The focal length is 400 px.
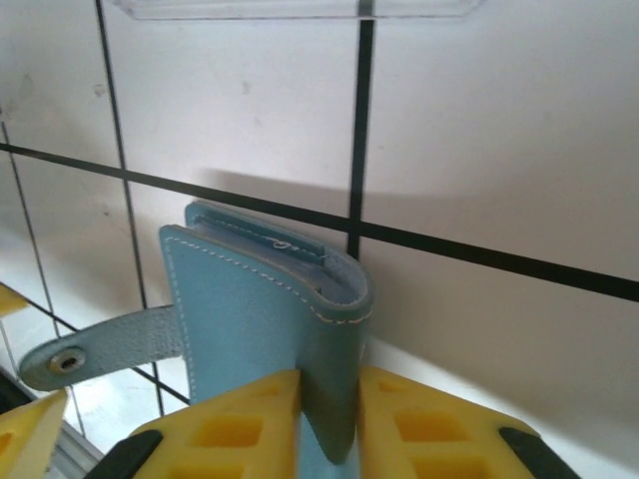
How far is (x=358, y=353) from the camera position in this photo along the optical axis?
0.084m

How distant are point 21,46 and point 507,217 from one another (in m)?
0.199

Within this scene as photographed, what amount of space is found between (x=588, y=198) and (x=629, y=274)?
16mm

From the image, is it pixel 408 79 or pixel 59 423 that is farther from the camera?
pixel 59 423

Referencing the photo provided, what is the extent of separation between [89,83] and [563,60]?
15.2 cm

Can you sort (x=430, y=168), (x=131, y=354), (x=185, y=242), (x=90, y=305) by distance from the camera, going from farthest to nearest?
1. (x=90, y=305)
2. (x=131, y=354)
3. (x=185, y=242)
4. (x=430, y=168)

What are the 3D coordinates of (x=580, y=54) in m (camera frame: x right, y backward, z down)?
(0.044, -0.066, -0.032)

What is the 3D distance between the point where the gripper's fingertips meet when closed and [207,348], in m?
0.044

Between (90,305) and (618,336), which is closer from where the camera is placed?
(618,336)

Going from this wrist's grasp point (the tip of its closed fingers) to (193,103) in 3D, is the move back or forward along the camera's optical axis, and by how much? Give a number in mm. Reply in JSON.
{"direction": "forward", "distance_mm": 26}

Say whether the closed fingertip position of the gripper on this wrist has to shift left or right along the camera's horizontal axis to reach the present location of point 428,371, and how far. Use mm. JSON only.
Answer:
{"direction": "right", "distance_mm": 26}

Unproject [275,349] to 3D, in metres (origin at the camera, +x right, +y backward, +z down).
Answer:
(-0.011, -0.098, 0.026)

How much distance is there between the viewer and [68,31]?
5.61 inches

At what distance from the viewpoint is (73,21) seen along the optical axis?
0.457 feet

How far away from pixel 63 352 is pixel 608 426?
14.7cm

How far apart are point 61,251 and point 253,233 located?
144mm

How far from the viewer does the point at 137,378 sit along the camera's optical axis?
198mm

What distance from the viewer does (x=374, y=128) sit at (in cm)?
9.0

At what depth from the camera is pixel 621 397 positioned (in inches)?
3.09

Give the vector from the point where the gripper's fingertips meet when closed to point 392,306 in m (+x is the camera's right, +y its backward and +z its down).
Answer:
(0.017, -0.009, -0.018)

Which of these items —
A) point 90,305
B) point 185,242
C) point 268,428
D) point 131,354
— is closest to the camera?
point 268,428

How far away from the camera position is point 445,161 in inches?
3.28

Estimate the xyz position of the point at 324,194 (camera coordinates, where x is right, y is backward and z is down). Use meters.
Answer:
(0.002, -0.103, -0.013)

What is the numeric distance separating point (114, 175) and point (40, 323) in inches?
6.42

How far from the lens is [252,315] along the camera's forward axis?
10.0cm

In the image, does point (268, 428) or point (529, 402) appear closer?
point (268, 428)

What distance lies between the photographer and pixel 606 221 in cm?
7.1
